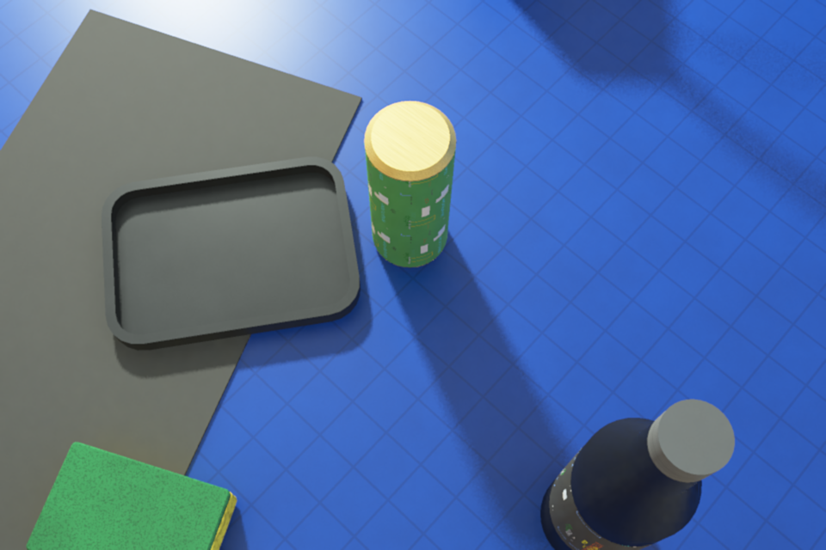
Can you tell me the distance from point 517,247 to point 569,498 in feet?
0.715

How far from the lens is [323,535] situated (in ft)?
1.851

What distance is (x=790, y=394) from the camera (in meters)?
0.600

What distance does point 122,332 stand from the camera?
0.597m

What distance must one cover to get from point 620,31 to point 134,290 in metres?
0.417

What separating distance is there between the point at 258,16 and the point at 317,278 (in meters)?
0.233

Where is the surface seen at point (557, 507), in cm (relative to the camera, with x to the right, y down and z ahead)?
(8.1, 12.9, 50.4)

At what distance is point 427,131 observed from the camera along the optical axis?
1.708 ft

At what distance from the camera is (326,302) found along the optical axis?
61.7 centimetres

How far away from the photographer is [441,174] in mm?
521

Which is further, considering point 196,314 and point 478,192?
point 478,192

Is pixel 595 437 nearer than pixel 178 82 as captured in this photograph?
Yes

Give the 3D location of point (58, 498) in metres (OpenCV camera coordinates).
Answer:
(-0.212, 0.134, 0.542)

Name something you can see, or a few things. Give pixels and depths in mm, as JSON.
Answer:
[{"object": "bottle", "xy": [637, 479], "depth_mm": 397}, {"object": "can", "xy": [409, 181], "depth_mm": 514}]

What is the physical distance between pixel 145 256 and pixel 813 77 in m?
0.516

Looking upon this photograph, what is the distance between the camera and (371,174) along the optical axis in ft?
1.746

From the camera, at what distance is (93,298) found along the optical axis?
62.1cm

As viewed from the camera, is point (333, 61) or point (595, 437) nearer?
point (595, 437)
